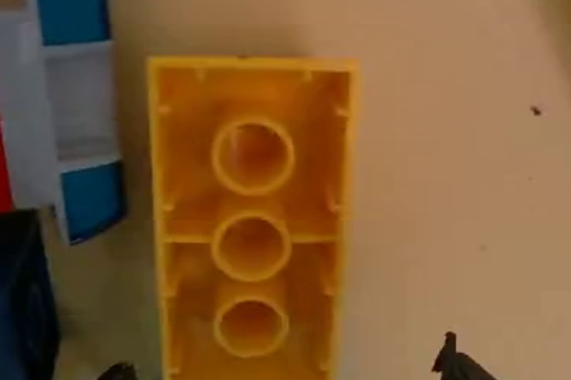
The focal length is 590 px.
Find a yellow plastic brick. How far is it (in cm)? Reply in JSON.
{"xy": [252, 132], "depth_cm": 10.1}
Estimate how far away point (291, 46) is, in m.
0.113
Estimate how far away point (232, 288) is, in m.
0.106
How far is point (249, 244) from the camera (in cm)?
10.6
